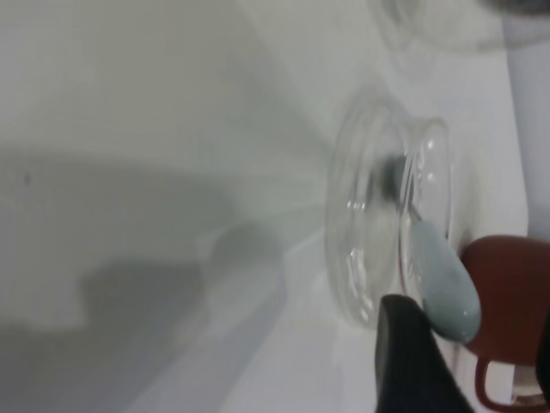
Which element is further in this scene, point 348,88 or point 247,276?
point 348,88

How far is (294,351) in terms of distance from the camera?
160mm

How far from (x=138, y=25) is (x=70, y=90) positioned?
2.0cm

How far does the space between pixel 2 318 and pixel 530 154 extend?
813mm

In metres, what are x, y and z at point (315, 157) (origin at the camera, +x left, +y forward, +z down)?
(-0.011, 0.163, -0.017)

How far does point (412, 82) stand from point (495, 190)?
12.58 inches

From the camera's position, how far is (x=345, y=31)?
0.577 ft

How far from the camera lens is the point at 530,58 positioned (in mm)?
581

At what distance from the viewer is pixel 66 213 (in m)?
0.086

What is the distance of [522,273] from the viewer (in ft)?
1.131

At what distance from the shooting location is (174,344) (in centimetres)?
11.1

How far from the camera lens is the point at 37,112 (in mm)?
80

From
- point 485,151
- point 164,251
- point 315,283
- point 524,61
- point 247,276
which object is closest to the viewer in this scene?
point 164,251

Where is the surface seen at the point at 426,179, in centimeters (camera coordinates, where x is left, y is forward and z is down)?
(-7.8, 28.3, -1.8)

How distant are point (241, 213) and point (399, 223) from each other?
0.433ft

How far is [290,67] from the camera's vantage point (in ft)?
0.477

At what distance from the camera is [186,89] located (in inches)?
4.27

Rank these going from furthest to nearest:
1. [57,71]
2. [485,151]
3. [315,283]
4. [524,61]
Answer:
[524,61] → [485,151] → [315,283] → [57,71]

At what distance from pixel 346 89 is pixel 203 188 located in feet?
0.277

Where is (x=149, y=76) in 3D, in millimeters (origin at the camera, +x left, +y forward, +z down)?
(25, 99, -26)

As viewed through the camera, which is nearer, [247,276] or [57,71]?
[57,71]

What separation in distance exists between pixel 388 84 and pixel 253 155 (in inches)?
4.22

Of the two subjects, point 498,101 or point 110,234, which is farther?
point 498,101
